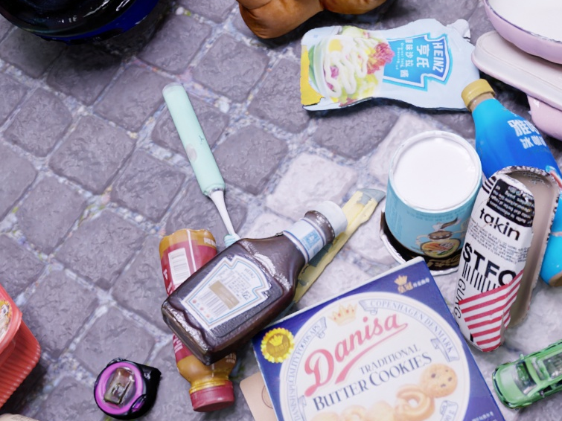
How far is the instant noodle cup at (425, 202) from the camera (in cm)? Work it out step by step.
Edges: (440, 130), (401, 263)
True span ≈ 12.8 cm
Span in pixels = √((440 - 401)² + (263 - 130)²) = 139 px
Focal length ≈ 680 px
Distance from the camera = focal length · true span / span in pixels = 680 · 12.8 / 139 = 62.6 cm
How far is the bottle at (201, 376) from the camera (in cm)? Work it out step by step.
Edges: (182, 229), (215, 410)
True span ≈ 18.0 cm
Span in pixels = √((215 - 182)² + (410 - 229)²) = 184 px
Distance from the camera = focal length · true span / span in pixels = 680 · 18.0 / 184 = 66.5 cm
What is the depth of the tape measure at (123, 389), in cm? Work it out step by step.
Edges: (93, 389), (158, 389)
True span ≈ 6.2 cm
Span in pixels = 158 - 93 = 65 px
Distance from the camera = focal length · true span / span in pixels = 680 · 6.2 / 65 = 64.9 cm
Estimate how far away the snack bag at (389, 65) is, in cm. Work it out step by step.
Edges: (300, 73), (479, 72)
True span ≈ 19.3 cm
Span in pixels = √((479 - 300)² + (73 - 72)²) = 179 px
Distance from the camera = focal length · true span / span in pixels = 680 · 19.3 / 179 = 73.3 cm
